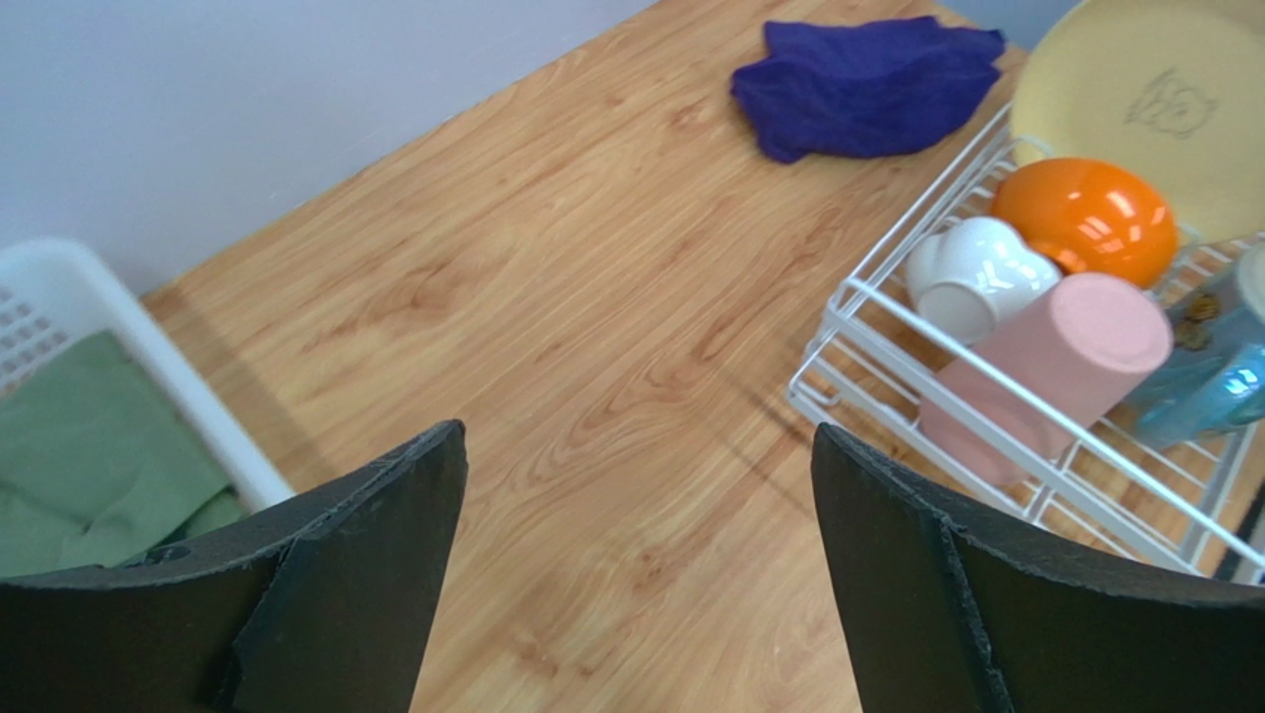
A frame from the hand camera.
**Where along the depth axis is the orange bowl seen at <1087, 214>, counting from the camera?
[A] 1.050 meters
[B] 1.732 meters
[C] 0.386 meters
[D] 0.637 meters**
[C] 0.386 meters

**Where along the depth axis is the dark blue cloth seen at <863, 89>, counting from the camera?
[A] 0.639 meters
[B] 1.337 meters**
[A] 0.639 meters

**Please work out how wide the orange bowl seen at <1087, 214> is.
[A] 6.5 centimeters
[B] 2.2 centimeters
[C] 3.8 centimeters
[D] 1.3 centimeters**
[A] 6.5 centimeters

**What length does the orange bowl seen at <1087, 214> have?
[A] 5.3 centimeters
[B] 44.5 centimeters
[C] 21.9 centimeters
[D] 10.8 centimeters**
[D] 10.8 centimeters

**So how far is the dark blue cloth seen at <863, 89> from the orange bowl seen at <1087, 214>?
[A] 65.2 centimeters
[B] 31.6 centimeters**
[B] 31.6 centimeters

